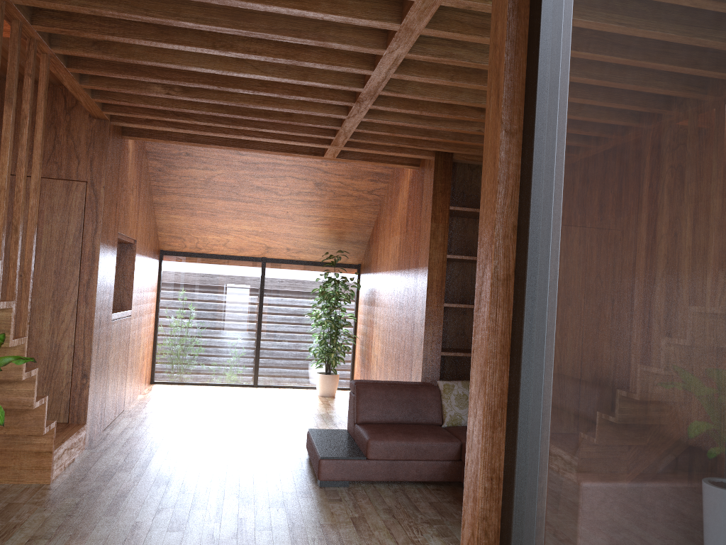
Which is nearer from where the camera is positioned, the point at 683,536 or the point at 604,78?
the point at 683,536

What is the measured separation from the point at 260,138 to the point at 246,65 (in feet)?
4.56

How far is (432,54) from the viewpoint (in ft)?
9.45

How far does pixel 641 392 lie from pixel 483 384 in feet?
1.53

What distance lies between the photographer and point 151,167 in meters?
6.16

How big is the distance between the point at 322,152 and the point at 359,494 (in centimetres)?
272

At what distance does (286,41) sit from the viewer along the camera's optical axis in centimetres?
280

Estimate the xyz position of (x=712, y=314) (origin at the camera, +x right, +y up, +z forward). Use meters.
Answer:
(0.46, -0.05, 0.86)

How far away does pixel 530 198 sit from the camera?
138cm

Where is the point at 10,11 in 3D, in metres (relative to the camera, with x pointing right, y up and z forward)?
(-1.54, 1.12, 2.67)

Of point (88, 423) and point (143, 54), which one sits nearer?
point (143, 54)

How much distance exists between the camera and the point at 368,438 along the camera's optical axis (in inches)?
154

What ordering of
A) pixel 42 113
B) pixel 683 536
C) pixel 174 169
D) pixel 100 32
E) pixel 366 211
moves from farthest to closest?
pixel 366 211 → pixel 174 169 → pixel 42 113 → pixel 100 32 → pixel 683 536

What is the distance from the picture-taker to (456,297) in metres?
5.34

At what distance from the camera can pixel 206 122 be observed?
4307mm

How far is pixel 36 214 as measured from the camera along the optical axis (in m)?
3.15

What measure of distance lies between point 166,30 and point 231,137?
5.78 feet

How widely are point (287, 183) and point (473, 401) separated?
524 centimetres

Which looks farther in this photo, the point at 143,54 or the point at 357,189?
the point at 357,189

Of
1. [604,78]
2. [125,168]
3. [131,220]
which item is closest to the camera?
[604,78]

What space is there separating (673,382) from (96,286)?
13.7 ft

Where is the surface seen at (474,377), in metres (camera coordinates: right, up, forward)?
(0.24, -0.24, 1.48)

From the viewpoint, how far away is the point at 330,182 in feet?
21.2
